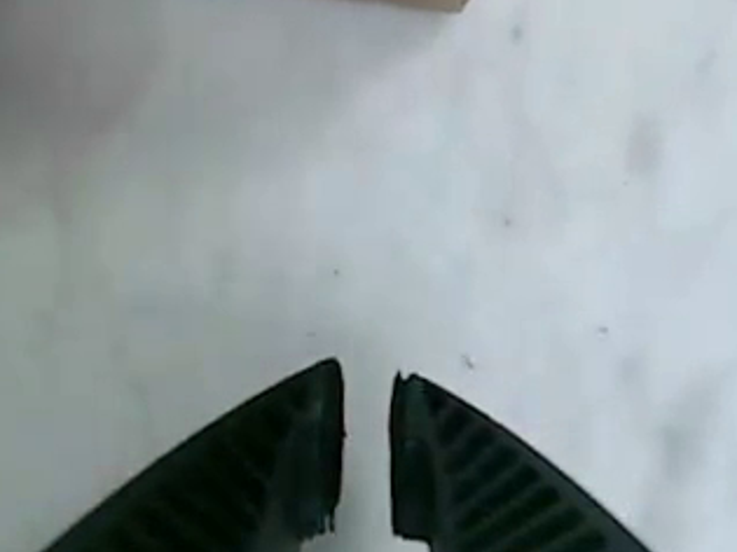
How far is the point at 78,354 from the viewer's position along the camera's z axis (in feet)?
0.542

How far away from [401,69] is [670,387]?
2.53 inches

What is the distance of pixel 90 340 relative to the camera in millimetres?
165

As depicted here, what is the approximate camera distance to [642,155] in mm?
164

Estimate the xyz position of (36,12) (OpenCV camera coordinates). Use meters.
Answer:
(-0.053, -0.042, 0.172)

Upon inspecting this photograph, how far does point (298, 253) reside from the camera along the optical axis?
0.541ft

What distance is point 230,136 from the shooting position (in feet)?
0.550

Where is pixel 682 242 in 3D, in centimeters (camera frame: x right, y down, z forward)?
(4.8, -0.5, 16.2)

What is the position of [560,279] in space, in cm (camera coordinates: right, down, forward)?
(2.9, 0.1, 16.2)

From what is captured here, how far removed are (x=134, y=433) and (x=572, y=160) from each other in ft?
0.261

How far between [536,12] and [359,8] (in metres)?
0.028

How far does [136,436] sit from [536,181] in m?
0.073

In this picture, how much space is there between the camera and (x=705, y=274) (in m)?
0.162

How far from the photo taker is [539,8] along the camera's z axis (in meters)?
0.167

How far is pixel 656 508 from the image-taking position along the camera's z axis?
15.9 centimetres

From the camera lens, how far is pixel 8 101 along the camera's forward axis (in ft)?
0.560

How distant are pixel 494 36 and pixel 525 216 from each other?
29mm
